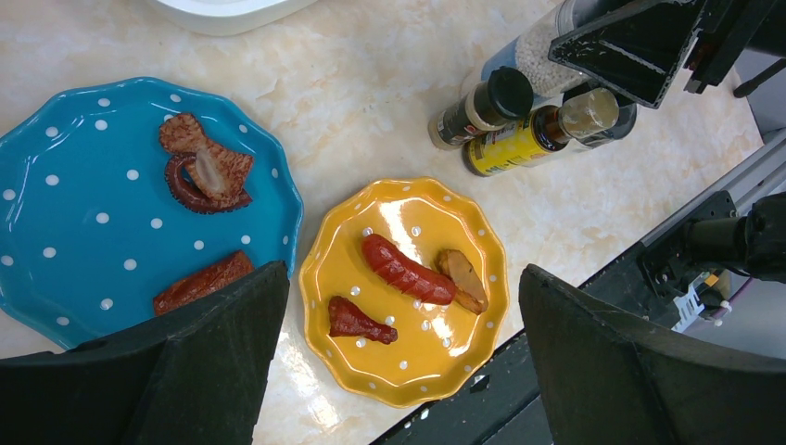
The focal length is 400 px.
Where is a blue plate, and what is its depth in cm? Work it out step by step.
Location: (102, 240)
Opposite edges: (95, 86), (163, 289)
Size in the image = √((163 - 95)² + (289 - 86)²) = 214 px
Physical size ≈ 14.6 cm
Depth = focal length · physical size / size in the image = 400 · 14.6 / 214 = 27.3 cm
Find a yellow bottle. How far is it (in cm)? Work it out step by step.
Location: (536, 136)
Opposite edges: (531, 113), (550, 153)
Size in the image = √((550 - 531)² + (153 - 113)²) = 44 px
Physical size ≈ 3.4 cm
Depth = focal length · physical size / size in the image = 400 · 3.4 / 44 = 30.9 cm
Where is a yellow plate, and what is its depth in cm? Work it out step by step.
Location: (411, 371)
Opposite edges: (395, 180), (413, 404)
Size in the image = √((413 - 395)² + (404 - 180)²) = 225 px
Physical size ≈ 19.2 cm
Depth = focal length · physical size / size in the image = 400 · 19.2 / 225 = 34.1 cm
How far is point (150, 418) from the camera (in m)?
0.069
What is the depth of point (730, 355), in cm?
7.0
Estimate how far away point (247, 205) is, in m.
0.299
